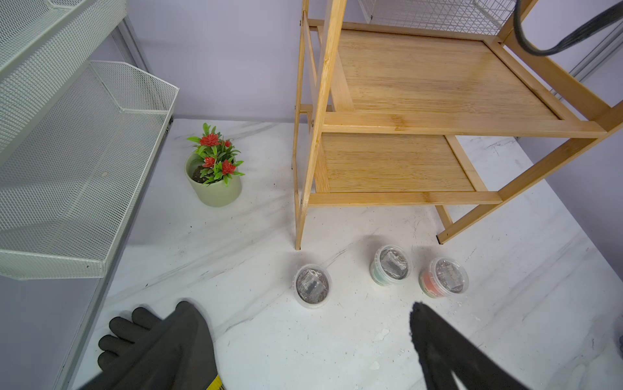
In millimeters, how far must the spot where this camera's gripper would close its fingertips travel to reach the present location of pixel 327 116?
173

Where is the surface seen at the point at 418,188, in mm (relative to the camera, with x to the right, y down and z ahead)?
(189, -6, 371)

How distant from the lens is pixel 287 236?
48.8 centimetres

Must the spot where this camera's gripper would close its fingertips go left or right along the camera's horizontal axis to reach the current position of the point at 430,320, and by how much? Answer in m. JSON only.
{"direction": "right", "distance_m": 0.048}

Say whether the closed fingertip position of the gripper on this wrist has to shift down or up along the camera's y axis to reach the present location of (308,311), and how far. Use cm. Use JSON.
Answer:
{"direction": "down", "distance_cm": 16.1}

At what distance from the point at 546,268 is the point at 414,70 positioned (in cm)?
56.4

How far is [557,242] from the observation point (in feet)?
1.794

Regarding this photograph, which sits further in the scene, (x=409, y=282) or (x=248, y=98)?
(x=248, y=98)

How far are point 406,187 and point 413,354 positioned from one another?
0.926 feet

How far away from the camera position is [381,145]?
1.374ft

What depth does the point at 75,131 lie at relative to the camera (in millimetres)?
356

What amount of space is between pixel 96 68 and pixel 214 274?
407 millimetres

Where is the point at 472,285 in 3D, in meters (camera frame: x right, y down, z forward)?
(0.355, 0.187, 0.468)

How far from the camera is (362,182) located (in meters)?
0.366

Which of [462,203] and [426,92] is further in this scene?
[462,203]

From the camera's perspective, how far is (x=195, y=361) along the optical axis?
0.348 m

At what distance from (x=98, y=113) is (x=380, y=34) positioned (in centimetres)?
50.6

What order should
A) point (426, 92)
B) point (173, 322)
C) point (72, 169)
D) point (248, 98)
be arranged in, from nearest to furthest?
point (173, 322) → point (426, 92) → point (72, 169) → point (248, 98)

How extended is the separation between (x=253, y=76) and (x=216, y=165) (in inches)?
12.32

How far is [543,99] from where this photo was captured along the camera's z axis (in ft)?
0.905

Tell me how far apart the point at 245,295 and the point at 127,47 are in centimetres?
57.9

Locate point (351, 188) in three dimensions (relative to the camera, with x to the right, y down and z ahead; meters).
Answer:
(0.073, -0.007, 0.357)

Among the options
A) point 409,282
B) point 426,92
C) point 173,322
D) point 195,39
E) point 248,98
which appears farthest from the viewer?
point 248,98

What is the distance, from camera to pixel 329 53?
0.156 metres

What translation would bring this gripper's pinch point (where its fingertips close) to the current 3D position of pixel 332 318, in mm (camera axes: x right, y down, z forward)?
(48, 171, 316)

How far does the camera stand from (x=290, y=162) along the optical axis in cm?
59.9

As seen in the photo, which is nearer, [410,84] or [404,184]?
[410,84]
